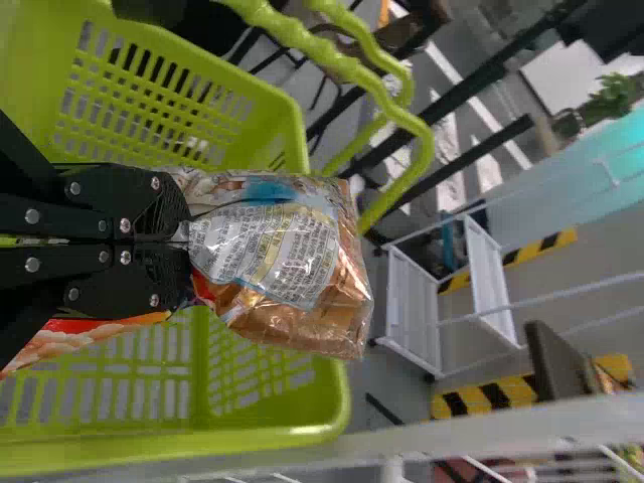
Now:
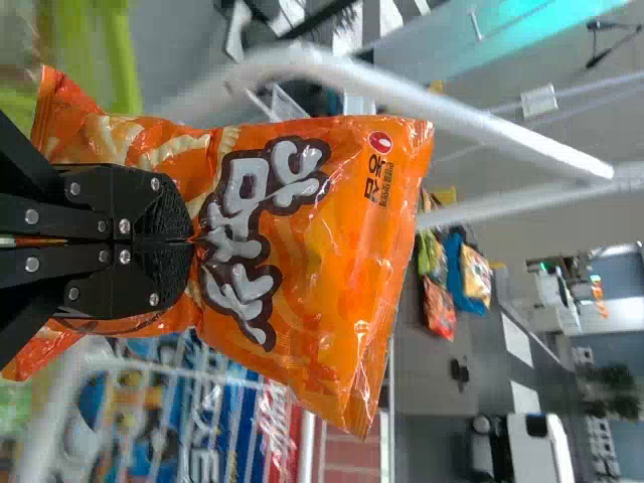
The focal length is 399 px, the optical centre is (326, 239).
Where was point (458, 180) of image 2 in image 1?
[628, 344]
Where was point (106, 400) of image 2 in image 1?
out of view
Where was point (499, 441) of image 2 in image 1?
out of view
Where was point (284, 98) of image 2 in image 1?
[400, 256]
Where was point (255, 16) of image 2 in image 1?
[367, 185]
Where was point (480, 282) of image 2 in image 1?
out of view
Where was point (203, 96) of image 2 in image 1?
[520, 443]
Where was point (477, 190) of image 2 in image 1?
out of view
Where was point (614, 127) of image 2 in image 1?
out of view
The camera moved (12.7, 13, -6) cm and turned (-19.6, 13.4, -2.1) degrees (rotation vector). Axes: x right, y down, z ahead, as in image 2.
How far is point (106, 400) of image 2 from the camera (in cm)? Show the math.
Match in image 1: out of view, so can't triangulate
Estimated depth ≈ 39.1 cm
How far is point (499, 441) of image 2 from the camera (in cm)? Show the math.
Match in image 1: out of view, so can't triangulate
Estimated depth ≈ 343.6 cm
